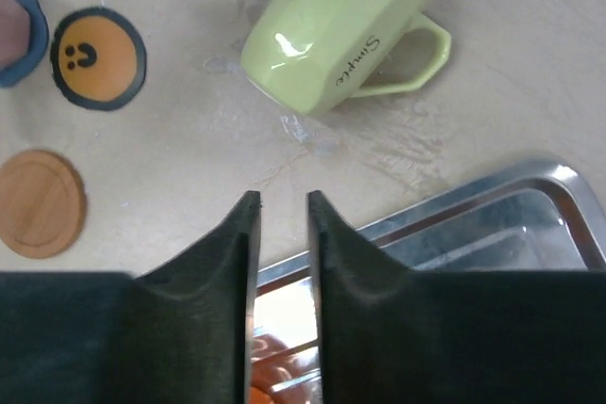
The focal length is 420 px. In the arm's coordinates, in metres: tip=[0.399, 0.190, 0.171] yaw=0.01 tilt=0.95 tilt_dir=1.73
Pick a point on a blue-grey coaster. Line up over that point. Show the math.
Blue-grey coaster: at (4, 78)
Going straight down, the gripper lands at: (328, 183)
Gap right in the image ≈ -0.276 m
Gap up in the image ≈ 0.089 m
Image right, in the arm's axes = (cos(yaw), sin(yaw)) = (cos(0.01), sin(0.01)) = (1.000, 0.010)
Image up, in the arm's axes = (-sin(yaw), cos(yaw)) = (-0.010, 1.000)
Move = gap right × image right + gap up × image up = -0.276 × (1.000, 0.010) + 0.089 × (-0.010, 1.000) = (-0.277, 0.086) m
Goal = tip + move = (0.399, 0.190) + (-0.277, 0.086) = (0.122, 0.276) m
Length of the move = √((-0.277)² + 0.086²) = 0.290 m
Lined up before moving (within 0.02 m)? 0.290 ≥ 0.02, so no
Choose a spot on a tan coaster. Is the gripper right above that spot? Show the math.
Tan coaster: at (37, 200)
Going straight down, the gripper lands at: (328, 183)
Gap right in the image ≈ -0.241 m
Gap up in the image ≈ -0.016 m
Image right, in the arm's axes = (cos(yaw), sin(yaw)) = (cos(0.01), sin(0.01)) = (1.000, 0.010)
Image up, in the arm's axes = (-sin(yaw), cos(yaw)) = (-0.010, 1.000)
Move = gap right × image right + gap up × image up = -0.241 × (1.000, 0.010) + (-0.016) × (-0.010, 1.000) = (-0.241, -0.018) m
Goal = tip + move = (0.399, 0.190) + (-0.241, -0.018) = (0.158, 0.172) m
Length of the move = √((-0.241)² + (-0.018)²) = 0.242 m
Lined up (within 0.02 m)? 0.242 ≥ 0.02, so no
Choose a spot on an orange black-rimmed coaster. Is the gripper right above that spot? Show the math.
Orange black-rimmed coaster: at (99, 58)
Going straight down, the gripper lands at: (328, 183)
Gap right in the image ≈ -0.185 m
Gap up in the image ≈ 0.102 m
Image right, in the arm's axes = (cos(yaw), sin(yaw)) = (cos(0.01), sin(0.01)) = (1.000, 0.010)
Image up, in the arm's axes = (-sin(yaw), cos(yaw)) = (-0.010, 1.000)
Move = gap right × image right + gap up × image up = -0.185 × (1.000, 0.010) + 0.102 × (-0.010, 1.000) = (-0.186, 0.100) m
Goal = tip + move = (0.399, 0.190) + (-0.186, 0.100) = (0.213, 0.290) m
Length of the move = √((-0.186)² + 0.100²) = 0.211 m
Lined up (within 0.02 m)? 0.211 ≥ 0.02, so no
